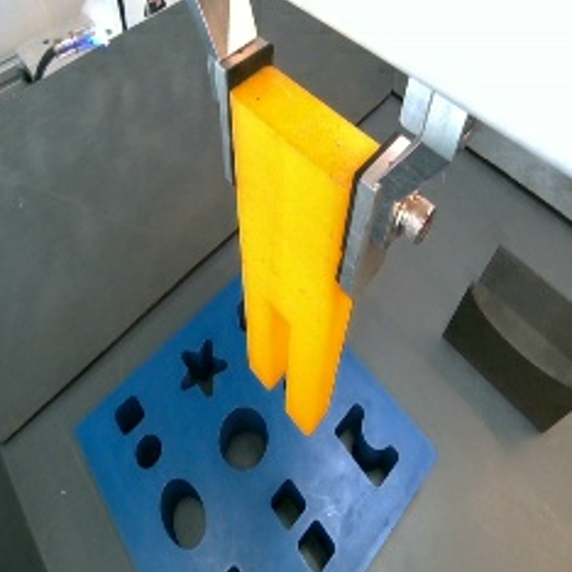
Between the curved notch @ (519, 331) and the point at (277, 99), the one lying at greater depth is the curved notch @ (519, 331).
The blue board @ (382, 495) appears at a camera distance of 31 cm.
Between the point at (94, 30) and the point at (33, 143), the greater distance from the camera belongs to the point at (94, 30).
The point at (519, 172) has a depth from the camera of 53 cm.
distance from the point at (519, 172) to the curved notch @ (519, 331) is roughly 19 cm
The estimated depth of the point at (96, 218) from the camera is 40 cm.
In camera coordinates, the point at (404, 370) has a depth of 42 cm.
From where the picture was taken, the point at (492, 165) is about 56 cm away.
